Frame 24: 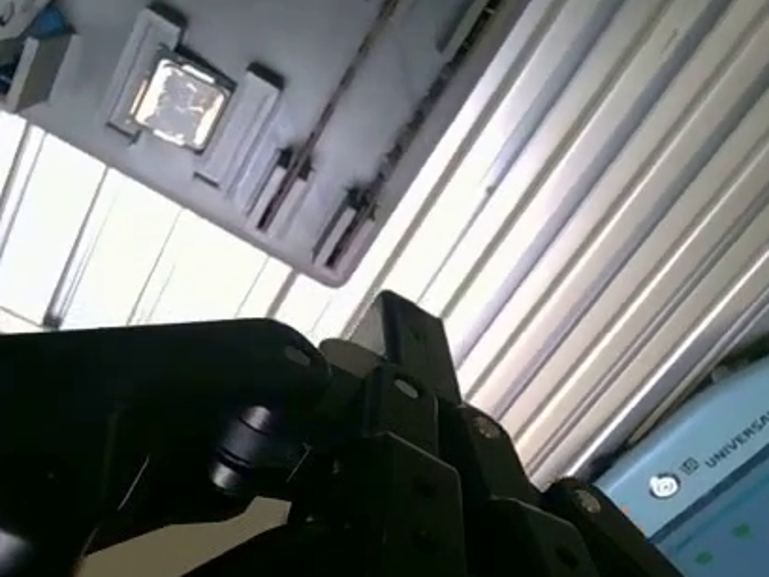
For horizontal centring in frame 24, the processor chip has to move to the right.
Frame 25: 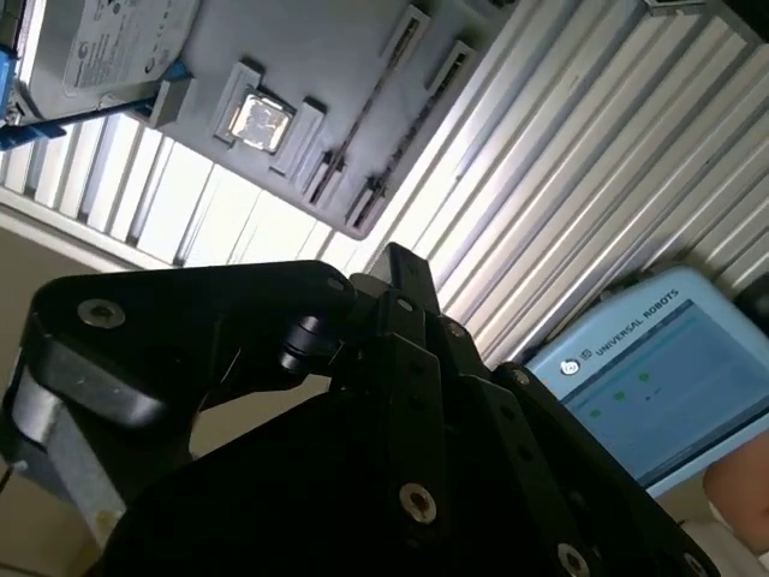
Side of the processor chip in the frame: left.
